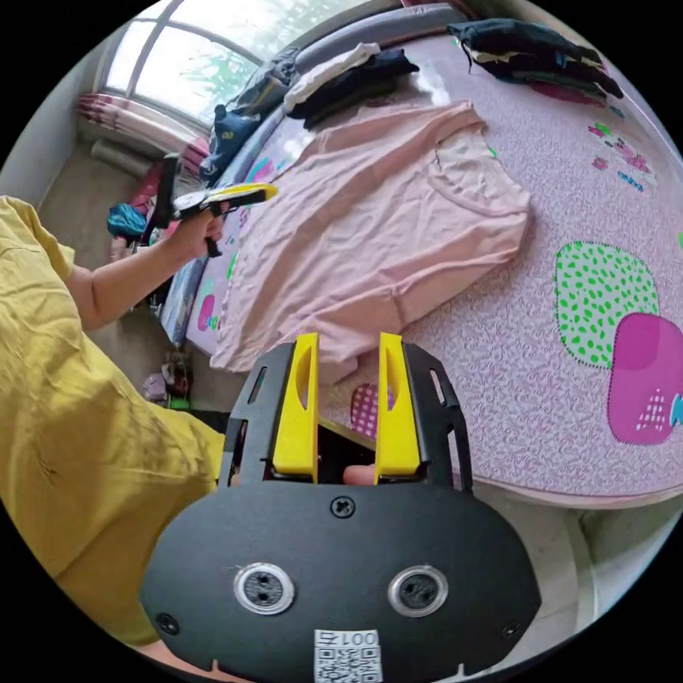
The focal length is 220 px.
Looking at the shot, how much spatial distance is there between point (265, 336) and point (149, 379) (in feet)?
9.510

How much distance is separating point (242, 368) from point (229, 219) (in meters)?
0.667

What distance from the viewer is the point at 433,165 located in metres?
0.237

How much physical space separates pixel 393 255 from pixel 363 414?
19.7 centimetres

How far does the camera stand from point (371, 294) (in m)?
0.223

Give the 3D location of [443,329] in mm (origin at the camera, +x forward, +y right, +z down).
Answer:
(213, 106, -13)

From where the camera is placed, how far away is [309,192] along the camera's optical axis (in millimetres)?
391

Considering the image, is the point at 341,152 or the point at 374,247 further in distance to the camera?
the point at 341,152

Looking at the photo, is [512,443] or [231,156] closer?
[512,443]

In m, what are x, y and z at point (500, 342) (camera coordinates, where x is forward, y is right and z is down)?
(0.177, 0.153, 0.001)

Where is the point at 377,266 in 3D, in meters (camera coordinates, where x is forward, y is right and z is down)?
(0.266, 0.046, -0.096)

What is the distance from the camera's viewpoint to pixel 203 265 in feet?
2.434

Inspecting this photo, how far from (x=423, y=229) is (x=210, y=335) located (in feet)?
1.958

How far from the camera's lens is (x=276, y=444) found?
0.217 ft

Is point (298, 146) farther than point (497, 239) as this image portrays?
Yes

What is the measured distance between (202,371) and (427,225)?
104.85 inches

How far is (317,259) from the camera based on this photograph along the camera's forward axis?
0.329 m

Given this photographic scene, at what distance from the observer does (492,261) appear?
18.2 cm

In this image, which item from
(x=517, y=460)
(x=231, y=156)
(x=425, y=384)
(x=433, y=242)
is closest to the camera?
(x=425, y=384)

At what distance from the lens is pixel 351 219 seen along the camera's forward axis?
12.11 inches

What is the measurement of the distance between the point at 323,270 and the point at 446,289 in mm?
183

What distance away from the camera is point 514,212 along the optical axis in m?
0.169

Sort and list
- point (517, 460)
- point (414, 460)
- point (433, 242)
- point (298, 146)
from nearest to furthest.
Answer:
1. point (414, 460)
2. point (517, 460)
3. point (433, 242)
4. point (298, 146)
